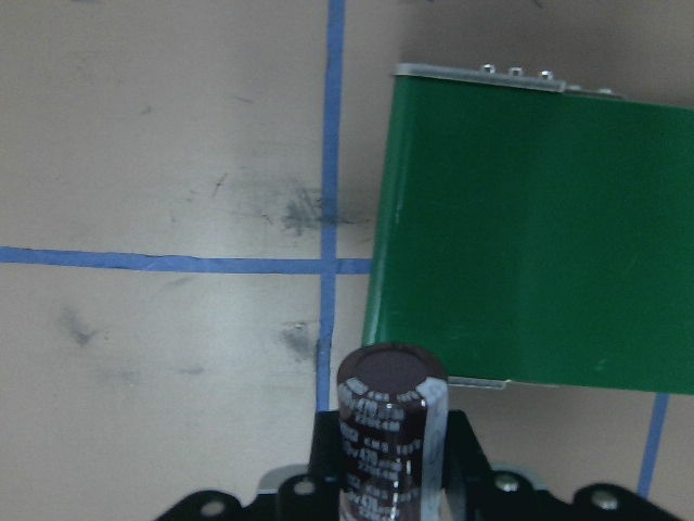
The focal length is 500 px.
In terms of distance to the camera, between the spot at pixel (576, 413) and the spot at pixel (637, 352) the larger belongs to the spot at pixel (576, 413).
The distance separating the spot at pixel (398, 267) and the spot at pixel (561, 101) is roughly 0.114 metres.
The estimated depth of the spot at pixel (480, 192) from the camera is 0.254 metres.
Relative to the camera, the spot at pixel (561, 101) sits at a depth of 0.244 metres.
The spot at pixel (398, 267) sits 0.262 metres from the camera.
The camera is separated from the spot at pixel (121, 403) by 0.351 metres.
